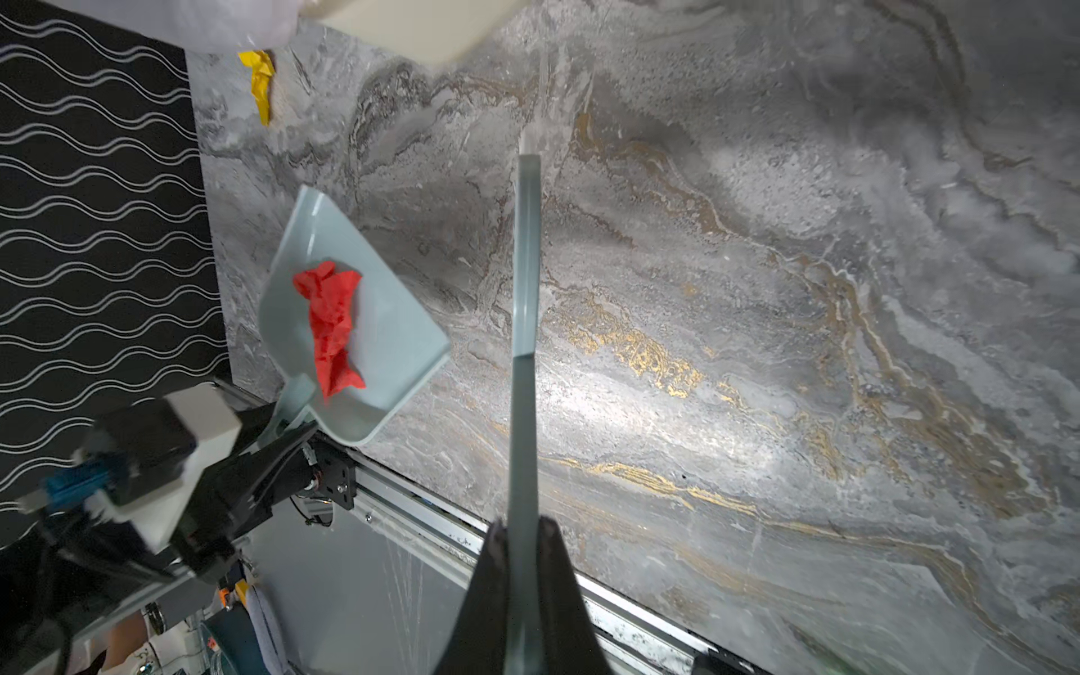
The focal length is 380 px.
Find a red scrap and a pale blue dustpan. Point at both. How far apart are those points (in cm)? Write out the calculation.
Red scrap: at (328, 289), depth ≈ 24.2 cm
Pale blue dustpan: at (399, 347), depth ≈ 24.2 cm
Difference in the image plane ≈ 5.7 cm
Depth difference = 24.2 − 24.2 = 0.0 cm
Distance = √(difference in the image plane² + depth difference²) = √(5.7² + 0.0²) = 5.7 cm
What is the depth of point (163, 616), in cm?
77.4
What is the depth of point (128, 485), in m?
0.162
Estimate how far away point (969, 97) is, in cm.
17.0
